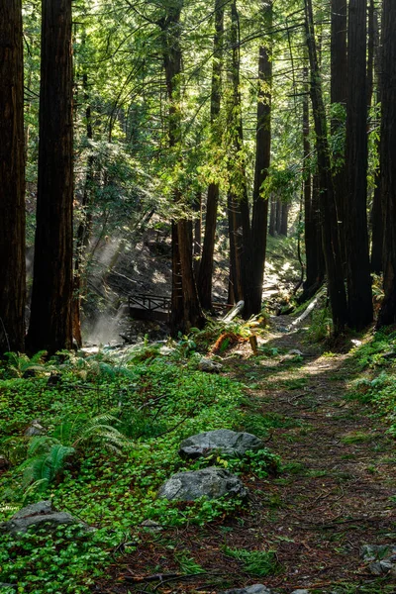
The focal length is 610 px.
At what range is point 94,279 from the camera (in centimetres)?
2989

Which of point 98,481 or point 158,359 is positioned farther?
point 158,359

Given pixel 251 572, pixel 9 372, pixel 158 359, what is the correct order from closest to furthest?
pixel 251 572
pixel 9 372
pixel 158 359

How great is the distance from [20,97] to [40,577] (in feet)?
23.7

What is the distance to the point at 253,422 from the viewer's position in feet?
22.8

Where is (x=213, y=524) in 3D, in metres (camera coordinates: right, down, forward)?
(0.10, 1.53, 4.09)

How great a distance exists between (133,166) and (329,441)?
12238 mm

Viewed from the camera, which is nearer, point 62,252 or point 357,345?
point 62,252

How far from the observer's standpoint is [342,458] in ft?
19.2

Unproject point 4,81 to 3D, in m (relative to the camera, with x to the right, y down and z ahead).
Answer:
(-2.71, -3.02, 8.53)

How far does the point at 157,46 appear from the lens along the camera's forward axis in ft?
48.6

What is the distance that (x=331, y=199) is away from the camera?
13.4 meters

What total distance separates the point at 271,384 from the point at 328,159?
5930 millimetres

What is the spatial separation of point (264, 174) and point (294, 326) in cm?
480

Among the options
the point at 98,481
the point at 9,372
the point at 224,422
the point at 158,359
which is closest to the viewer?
the point at 98,481

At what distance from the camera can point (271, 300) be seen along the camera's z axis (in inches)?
1202

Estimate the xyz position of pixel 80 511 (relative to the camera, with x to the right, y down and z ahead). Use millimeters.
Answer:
(-805, 1471, 4180)

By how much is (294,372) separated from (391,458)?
5284mm

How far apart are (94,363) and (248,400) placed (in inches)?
88.0

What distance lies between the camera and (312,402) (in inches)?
333

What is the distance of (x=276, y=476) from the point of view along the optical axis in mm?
5297

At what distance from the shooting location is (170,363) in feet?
34.0
